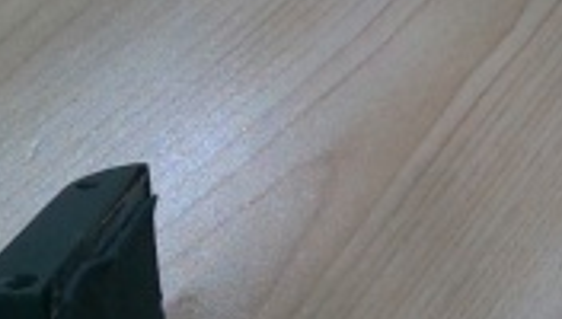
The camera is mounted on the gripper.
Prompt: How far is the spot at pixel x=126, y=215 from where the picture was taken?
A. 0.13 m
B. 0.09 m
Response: B

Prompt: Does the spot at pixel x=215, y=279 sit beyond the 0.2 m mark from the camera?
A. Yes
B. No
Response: B

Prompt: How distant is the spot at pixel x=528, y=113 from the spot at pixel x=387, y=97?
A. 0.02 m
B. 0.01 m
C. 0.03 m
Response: C

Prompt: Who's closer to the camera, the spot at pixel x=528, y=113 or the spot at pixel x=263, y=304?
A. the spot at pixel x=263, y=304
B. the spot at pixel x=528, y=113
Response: A

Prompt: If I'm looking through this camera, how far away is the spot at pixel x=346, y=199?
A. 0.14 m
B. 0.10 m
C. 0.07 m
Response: A

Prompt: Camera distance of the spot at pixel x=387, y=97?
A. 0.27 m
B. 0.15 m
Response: B

